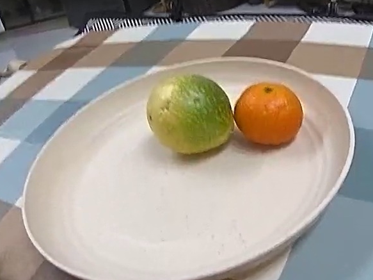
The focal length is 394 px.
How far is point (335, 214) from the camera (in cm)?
19.7
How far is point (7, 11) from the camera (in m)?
2.447
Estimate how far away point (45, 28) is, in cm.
246.5
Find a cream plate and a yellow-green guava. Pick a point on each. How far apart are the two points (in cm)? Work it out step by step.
Cream plate: pixel (147, 226), depth: about 21.1 cm
Yellow-green guava: pixel (189, 114), depth: about 21.4 cm
Offset across the image: about 6.6 cm
Depth offset = 21.4 - 21.1 = 0.3 cm
Total distance = sqrt(offset across the image^2 + depth offset^2) = sqrt(6.6^2 + 0.3^2) = 6.6 cm
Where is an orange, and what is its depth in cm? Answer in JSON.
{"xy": [267, 114], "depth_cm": 21.8}
